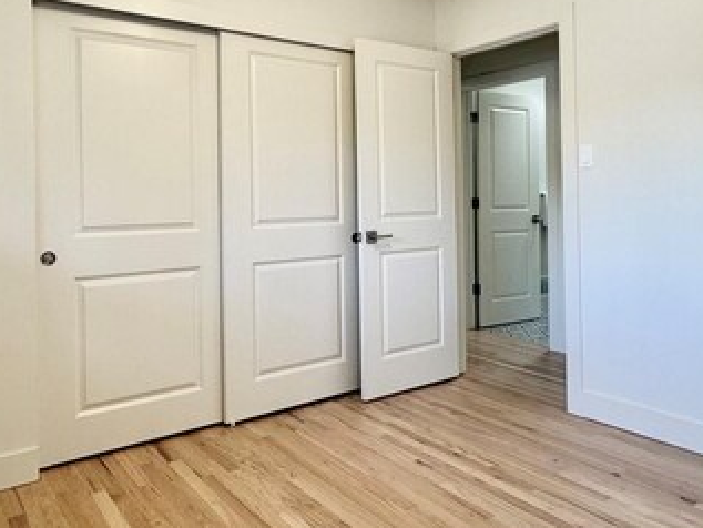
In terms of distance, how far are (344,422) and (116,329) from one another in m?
1.18

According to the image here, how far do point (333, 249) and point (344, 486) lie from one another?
49.4 inches

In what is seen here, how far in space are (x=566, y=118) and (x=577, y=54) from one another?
0.32 meters

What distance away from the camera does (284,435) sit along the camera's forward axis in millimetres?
2684

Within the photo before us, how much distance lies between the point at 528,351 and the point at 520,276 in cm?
114

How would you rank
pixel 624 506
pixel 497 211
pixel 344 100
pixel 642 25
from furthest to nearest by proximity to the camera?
pixel 497 211
pixel 344 100
pixel 642 25
pixel 624 506

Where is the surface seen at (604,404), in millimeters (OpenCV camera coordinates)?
(1193, 648, 2919)

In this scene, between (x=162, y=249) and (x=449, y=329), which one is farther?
(x=449, y=329)

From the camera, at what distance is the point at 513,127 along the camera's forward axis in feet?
16.9

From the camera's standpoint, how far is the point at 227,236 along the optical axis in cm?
268

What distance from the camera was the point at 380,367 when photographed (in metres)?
3.19

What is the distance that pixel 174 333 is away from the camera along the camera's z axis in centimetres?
259

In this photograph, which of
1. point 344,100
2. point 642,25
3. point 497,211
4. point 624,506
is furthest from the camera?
point 497,211

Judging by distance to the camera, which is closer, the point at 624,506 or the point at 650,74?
the point at 624,506

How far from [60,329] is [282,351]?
1.09m

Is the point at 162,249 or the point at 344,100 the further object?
the point at 344,100

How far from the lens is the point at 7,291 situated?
206 centimetres

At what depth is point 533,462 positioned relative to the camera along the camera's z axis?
2489 millimetres

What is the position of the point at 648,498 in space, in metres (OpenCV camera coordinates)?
(1.05, 0.82, 2.24)

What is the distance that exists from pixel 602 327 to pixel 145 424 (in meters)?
2.20

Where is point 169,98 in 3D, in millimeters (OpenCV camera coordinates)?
(-845, -767, 2444)

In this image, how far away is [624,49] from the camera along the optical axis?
263 centimetres

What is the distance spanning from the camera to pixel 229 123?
2.61 m
